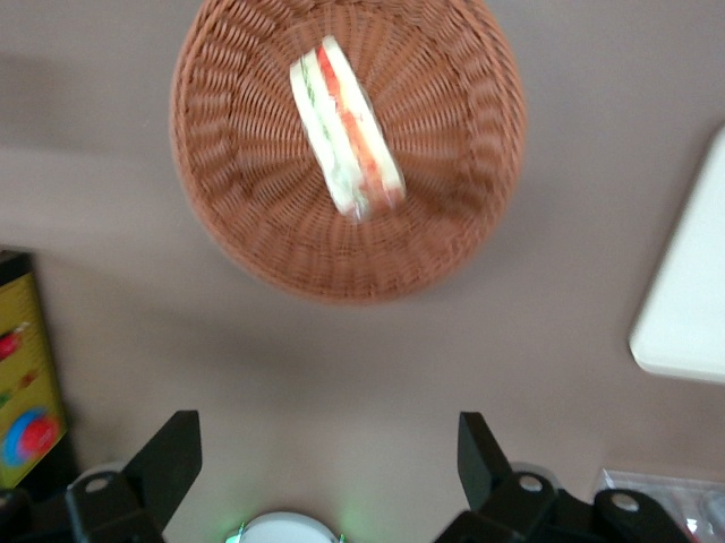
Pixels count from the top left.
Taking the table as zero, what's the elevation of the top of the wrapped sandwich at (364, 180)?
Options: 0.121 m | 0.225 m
0.121 m
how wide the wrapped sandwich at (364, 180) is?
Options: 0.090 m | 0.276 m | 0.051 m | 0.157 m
0.051 m
